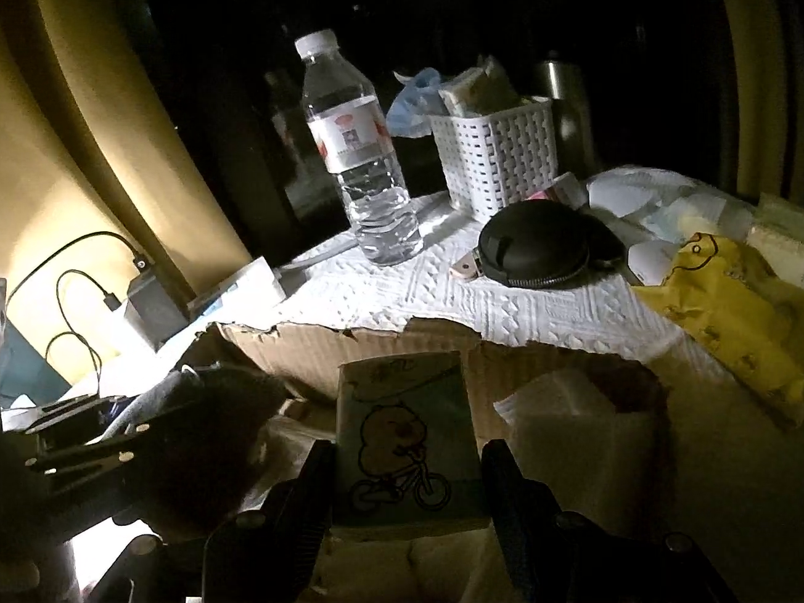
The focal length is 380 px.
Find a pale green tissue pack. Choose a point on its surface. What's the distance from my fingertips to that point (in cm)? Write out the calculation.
Where the fingertips would meet: pixel (413, 452), depth ≈ 12.9 cm
Pale green tissue pack: pixel (406, 439), depth ≈ 11.2 cm
Ahead = object depth - fingertip depth = 11.2 - 12.9 = -1.7 cm
Right of the fingertips ≈ -0.2 cm
Down from the fingertips ≈ -0.9 cm
Total distance = √(ahead² + right² + down²) = √((-1.7)² + (-0.2)² + (-0.9)²) = 1.9 cm
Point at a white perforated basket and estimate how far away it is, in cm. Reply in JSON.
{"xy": [501, 149], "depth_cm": 29.6}
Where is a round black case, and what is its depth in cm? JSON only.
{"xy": [538, 251], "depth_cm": 24.8}
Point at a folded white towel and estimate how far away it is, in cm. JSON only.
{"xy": [581, 433], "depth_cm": 12.7}
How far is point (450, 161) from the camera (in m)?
0.35
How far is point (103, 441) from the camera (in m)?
0.12
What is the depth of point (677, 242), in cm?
24.2
